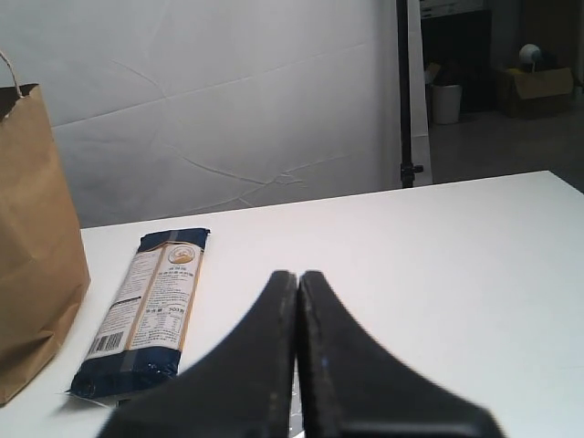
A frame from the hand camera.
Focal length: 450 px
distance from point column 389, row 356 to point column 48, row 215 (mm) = 441
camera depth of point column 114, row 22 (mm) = 837
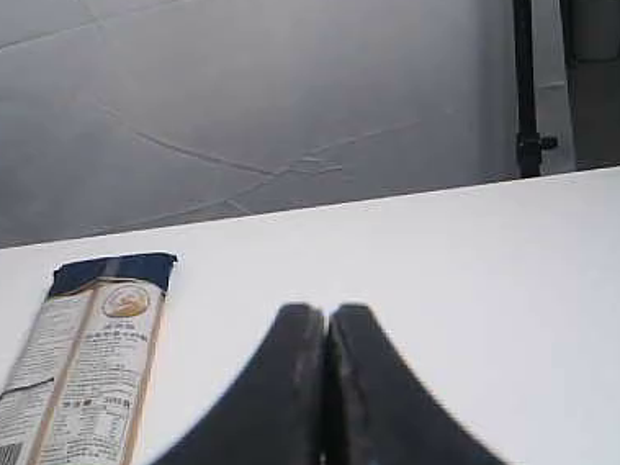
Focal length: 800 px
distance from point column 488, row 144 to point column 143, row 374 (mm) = 588
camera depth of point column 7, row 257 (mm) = 732
